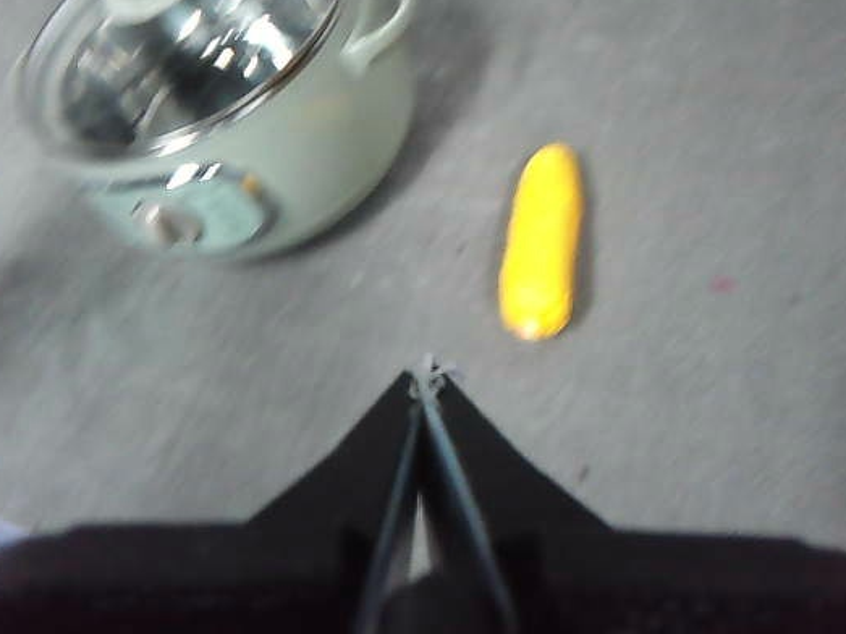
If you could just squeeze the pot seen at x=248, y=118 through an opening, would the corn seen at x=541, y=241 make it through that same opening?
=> Yes.
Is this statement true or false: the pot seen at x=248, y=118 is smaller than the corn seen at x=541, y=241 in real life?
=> False.
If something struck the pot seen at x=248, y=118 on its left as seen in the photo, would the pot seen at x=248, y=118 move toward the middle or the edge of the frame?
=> The middle.
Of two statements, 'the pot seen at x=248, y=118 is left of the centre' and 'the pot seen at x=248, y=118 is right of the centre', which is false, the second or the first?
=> The second.
